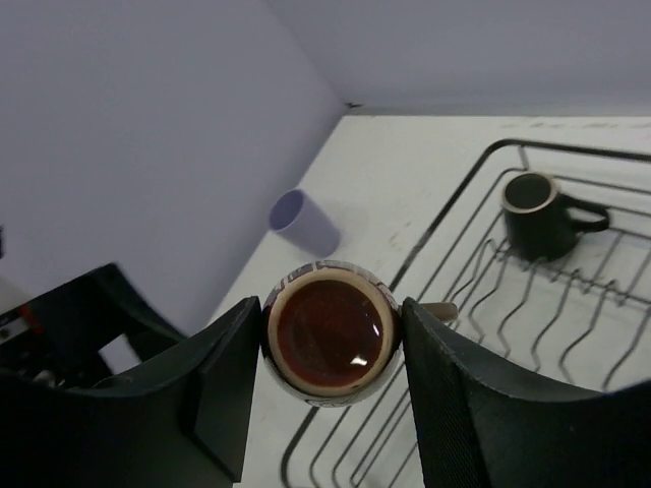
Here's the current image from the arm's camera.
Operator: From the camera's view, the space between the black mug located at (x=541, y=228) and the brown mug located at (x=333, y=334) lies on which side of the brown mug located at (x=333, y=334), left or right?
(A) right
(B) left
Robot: A
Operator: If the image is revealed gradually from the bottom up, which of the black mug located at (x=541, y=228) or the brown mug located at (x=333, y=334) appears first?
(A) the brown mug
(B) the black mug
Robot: A
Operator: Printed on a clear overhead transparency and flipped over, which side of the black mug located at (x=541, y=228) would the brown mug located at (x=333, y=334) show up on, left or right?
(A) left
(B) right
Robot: B
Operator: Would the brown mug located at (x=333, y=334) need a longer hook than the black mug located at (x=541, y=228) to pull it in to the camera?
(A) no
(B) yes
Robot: A
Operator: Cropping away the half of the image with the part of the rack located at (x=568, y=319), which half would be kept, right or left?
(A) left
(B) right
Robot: A
